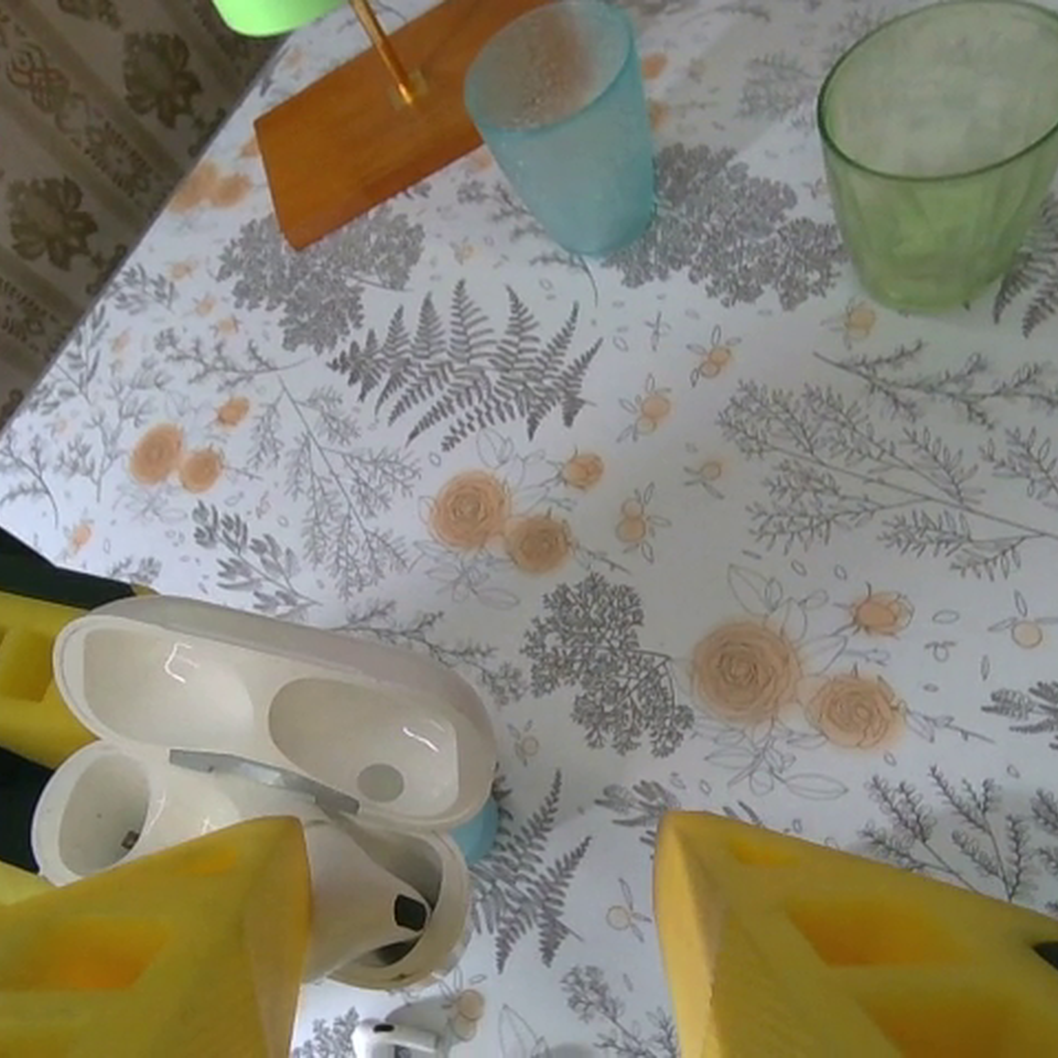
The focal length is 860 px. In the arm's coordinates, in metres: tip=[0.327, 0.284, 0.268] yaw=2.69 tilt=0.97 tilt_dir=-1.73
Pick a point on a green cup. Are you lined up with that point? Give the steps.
Green cup: pixel (946, 111)
Spot straight below the gripper: (753, 928)
Gap right in the picture: about 0.125 m
Gap up in the picture: about 0.282 m
Picture right, in the arm's axes = (cos(yaw), sin(yaw)) = (cos(2.69), sin(2.69)) = (-0.900, 0.436)
Picture up, in the arm's axes = (-sin(yaw), cos(yaw)) = (-0.436, -0.900)
Move = gap right * picture right + gap up * picture up = 0.125 * (-0.900, 0.436) + 0.282 * (-0.436, -0.900) = (-0.235, -0.199) m
New position = tip + move = (0.327, 0.284) + (-0.235, -0.199) = (0.092, 0.085) m
Length of the move = sqrt((-0.235)^2 + (-0.199)^2) = 0.308 m
Lined up (within 0.02 m)? 0.308 >= 0.02, so no
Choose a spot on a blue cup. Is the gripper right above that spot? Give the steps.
Blue cup: pixel (556, 98)
Spot straight below the gripper: (753, 928)
Gap right in the picture: about -0.021 m
Gap up in the picture: about 0.332 m
Picture right, in the arm's axes = (cos(yaw), sin(yaw)) = (cos(2.69), sin(2.69)) = (-0.900, 0.436)
Picture up, in the arm's axes = (-sin(yaw), cos(yaw)) = (-0.436, -0.900)
Move = gap right * picture right + gap up * picture up = -0.021 * (-0.900, 0.436) + 0.332 * (-0.436, -0.900) = (-0.126, -0.308) m
New position = tip + move = (0.327, 0.284) + (-0.126, -0.308) = (0.201, -0.024) m
Length of the move = sqrt((-0.126)^2 + (-0.308)^2) = 0.333 m
Lined up (within 0.02 m)? 0.333 >= 0.02, so no
